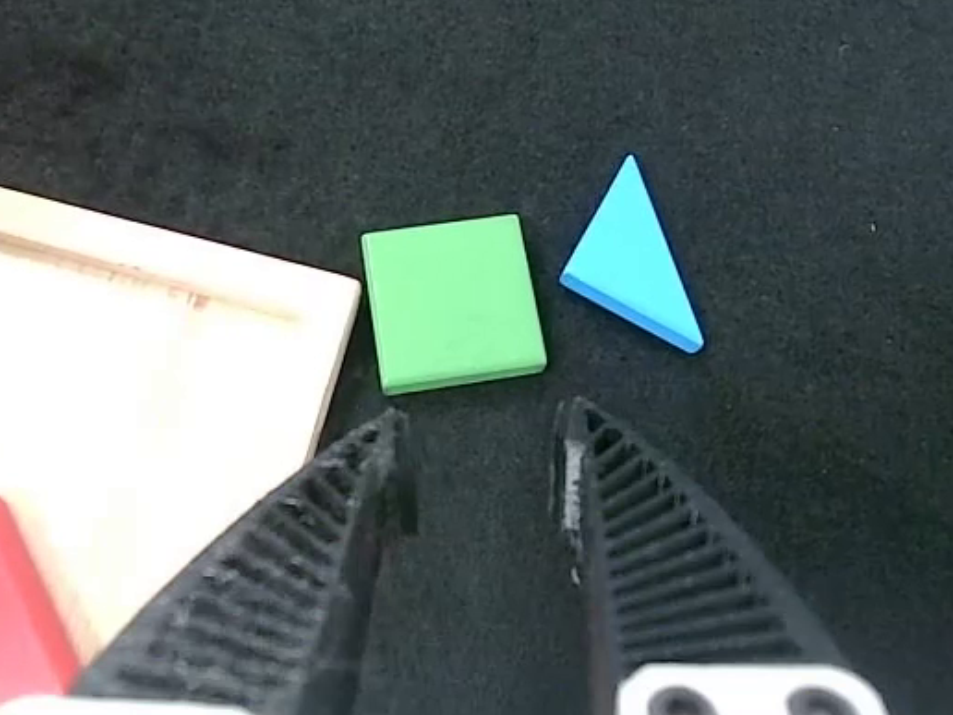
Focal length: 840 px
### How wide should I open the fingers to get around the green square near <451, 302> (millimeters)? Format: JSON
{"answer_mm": 35}

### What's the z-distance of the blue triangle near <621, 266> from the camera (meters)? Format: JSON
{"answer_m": 0.185}

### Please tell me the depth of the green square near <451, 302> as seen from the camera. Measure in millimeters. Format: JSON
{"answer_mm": 180}

